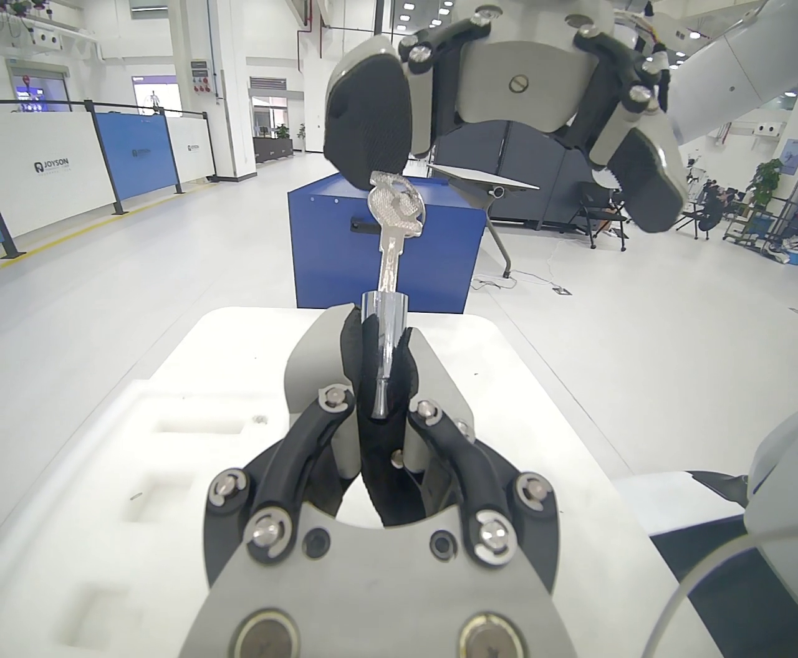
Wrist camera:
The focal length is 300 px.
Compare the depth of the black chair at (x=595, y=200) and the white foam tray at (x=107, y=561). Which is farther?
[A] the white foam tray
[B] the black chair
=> [B]
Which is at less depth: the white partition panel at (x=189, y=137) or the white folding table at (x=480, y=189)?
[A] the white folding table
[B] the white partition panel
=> [A]
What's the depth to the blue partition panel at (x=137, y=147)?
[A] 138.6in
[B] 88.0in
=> [A]
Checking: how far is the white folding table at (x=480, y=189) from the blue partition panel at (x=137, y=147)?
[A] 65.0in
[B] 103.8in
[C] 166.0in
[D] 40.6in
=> [C]
